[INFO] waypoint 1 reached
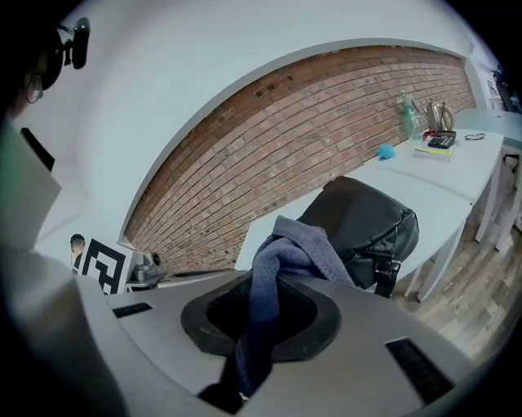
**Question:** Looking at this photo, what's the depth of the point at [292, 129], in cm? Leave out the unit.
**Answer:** 58.0

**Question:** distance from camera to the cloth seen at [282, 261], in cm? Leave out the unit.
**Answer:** 9.6

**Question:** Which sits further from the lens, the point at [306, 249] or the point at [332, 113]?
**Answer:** point at [332, 113]

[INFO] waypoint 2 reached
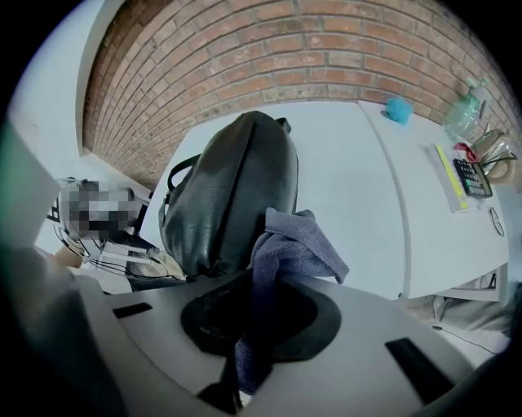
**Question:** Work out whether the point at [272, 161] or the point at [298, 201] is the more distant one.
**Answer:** point at [298, 201]

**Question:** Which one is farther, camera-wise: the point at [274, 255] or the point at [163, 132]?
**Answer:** point at [163, 132]

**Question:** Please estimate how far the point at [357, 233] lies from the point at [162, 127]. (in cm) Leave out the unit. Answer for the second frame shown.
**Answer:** 102.8

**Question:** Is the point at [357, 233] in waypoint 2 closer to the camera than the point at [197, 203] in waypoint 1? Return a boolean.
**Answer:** true

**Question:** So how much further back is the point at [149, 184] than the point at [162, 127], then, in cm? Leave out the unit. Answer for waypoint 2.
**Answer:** 89.1

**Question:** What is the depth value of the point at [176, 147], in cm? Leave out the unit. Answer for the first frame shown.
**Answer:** 67.5

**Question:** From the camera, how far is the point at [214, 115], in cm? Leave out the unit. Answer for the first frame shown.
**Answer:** 58.4

